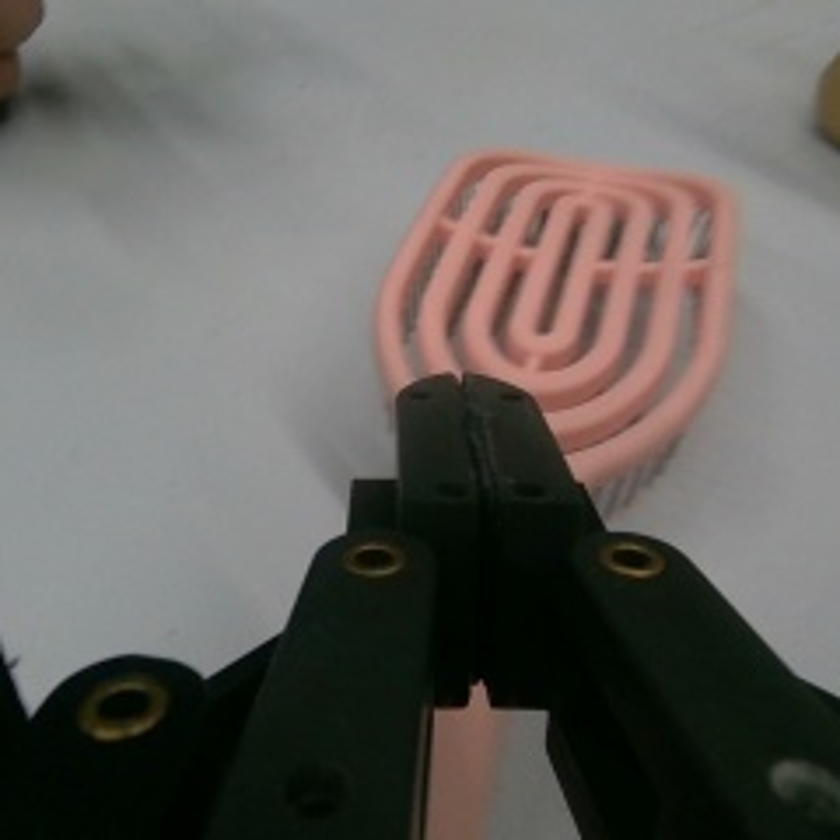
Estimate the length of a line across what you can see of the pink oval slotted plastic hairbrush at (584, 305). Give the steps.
True size ≈ 8.2 cm
Endpoints: (420, 213), (714, 377)
Size in pixels = √((714 - 420)² + (377 - 213)²) = 337 px
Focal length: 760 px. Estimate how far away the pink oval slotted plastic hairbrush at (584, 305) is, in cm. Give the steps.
Depth = focal length × true size / size in pixels = 760 × 8.2 / 337 = 18.5 cm
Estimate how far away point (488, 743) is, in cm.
11.8
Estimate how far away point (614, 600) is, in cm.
6.8
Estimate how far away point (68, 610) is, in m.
0.153
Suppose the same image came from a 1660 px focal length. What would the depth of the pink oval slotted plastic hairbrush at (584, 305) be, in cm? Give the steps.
Depth = focal length × true size / size in pixels = 1660 × 8.2 / 337 = 40.4 cm
